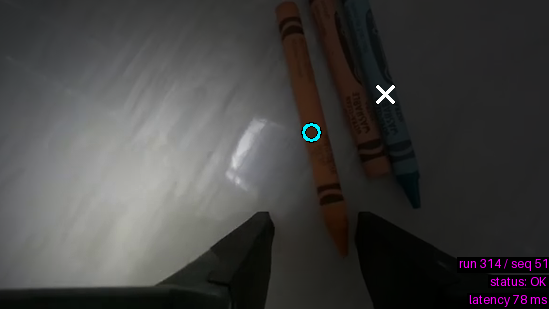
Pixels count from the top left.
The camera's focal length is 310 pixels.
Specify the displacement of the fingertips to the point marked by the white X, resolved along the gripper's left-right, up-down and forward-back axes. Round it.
1 inch to the right; 2 inches up; 0 inches forward
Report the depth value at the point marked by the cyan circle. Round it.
approximately 4 inches
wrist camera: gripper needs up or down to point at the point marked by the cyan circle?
up
